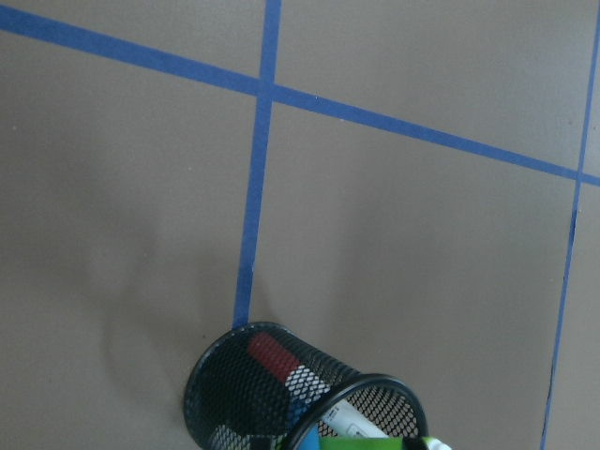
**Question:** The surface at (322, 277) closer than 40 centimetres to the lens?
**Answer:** Yes.

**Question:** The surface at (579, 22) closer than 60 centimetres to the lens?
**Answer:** Yes.

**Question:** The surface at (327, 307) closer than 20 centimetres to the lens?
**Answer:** No.

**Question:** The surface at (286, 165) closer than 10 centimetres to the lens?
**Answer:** No.

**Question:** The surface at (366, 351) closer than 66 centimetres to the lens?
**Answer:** Yes.

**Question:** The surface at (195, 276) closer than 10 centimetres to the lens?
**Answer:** No.

